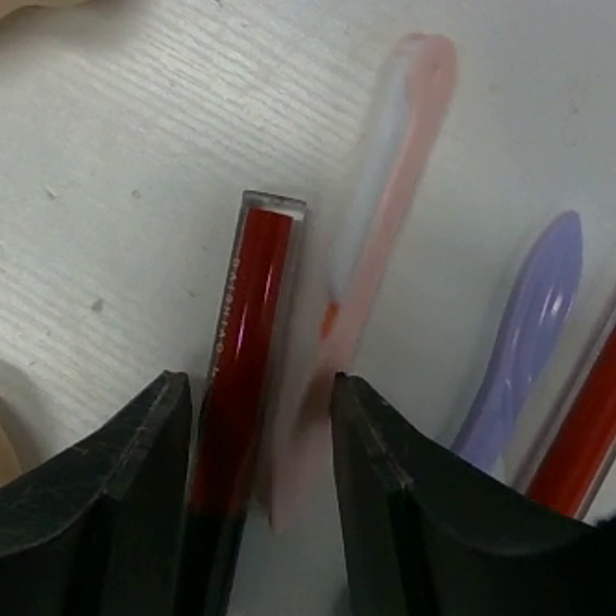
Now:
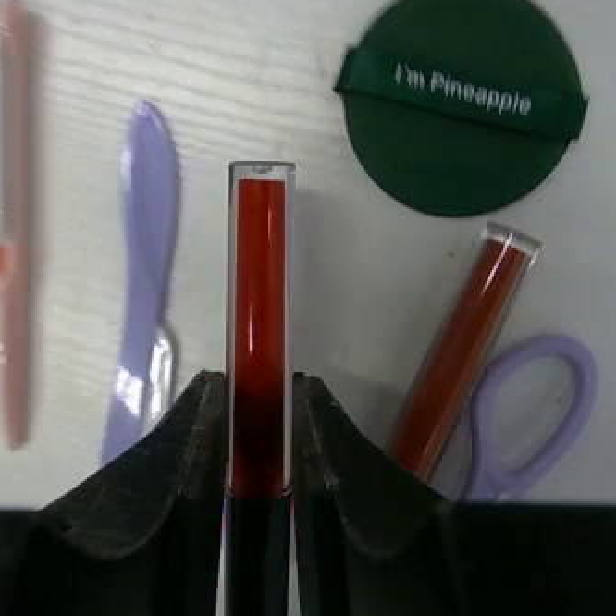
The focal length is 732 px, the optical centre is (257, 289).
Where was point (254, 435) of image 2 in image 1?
moved
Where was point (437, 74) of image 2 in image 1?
out of view
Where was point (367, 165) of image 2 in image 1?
out of view
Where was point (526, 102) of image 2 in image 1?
out of view
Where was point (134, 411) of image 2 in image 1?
hidden
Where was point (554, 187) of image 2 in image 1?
out of view
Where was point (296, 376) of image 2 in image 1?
on the gripper
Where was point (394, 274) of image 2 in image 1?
out of view
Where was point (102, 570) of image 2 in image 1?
on the gripper
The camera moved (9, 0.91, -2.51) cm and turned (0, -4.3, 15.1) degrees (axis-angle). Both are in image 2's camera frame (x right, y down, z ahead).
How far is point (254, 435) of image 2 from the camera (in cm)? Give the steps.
Match in image 1: it moved, so can't triangulate
Depth ≈ 13.6 cm
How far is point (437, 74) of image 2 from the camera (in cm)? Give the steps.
Match in image 1: out of view, so can't triangulate
Depth ≈ 15.9 cm
